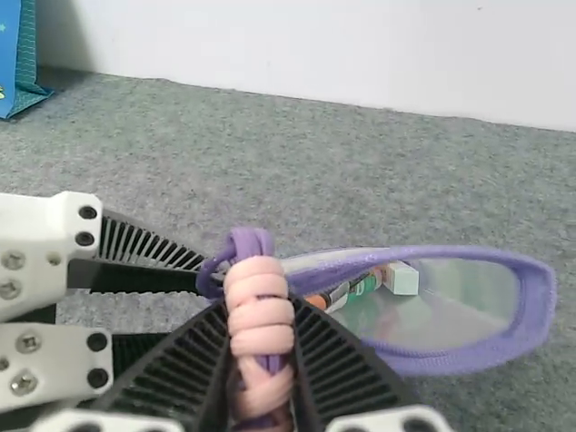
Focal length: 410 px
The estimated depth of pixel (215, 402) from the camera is 0.09 m.
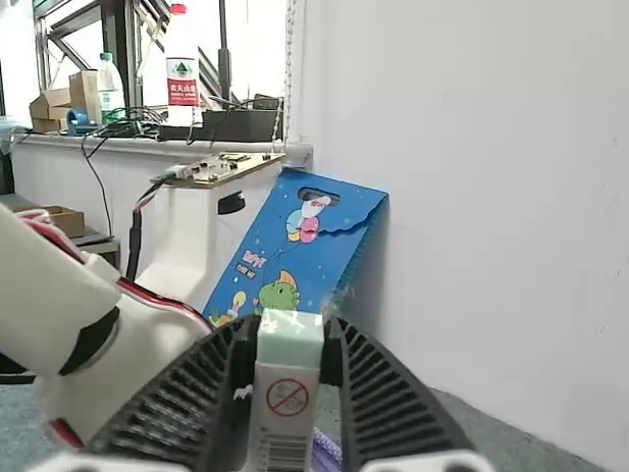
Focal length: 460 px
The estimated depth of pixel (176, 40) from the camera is 0.83 m.
